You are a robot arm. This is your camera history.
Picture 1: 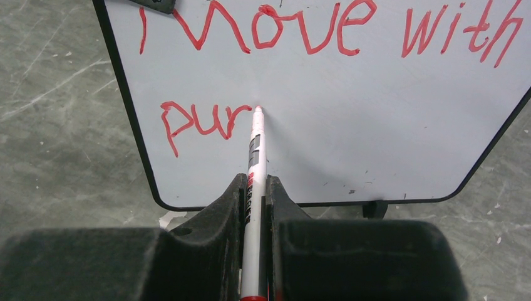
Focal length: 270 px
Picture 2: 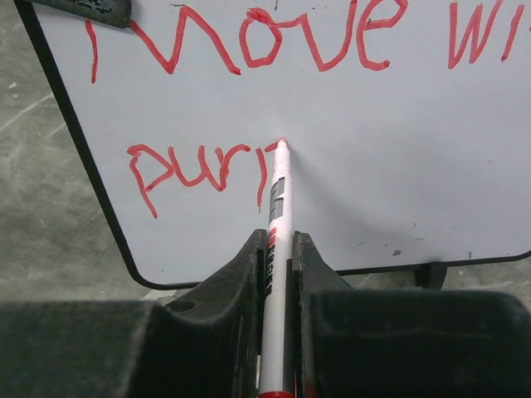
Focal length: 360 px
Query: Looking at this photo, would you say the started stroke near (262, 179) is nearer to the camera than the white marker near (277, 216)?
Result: Nope
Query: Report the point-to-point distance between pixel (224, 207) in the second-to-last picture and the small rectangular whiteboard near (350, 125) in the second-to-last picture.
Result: Approx. 5.6 inches
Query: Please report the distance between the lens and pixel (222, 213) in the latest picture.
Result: Approx. 8.8 inches
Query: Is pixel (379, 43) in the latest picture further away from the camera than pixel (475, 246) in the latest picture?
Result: Nope
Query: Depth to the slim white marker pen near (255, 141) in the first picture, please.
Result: Approx. 6.3 inches
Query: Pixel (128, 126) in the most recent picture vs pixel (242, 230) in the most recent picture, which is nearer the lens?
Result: Pixel (128, 126) in the most recent picture
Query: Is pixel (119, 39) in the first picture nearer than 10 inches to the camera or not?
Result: Yep
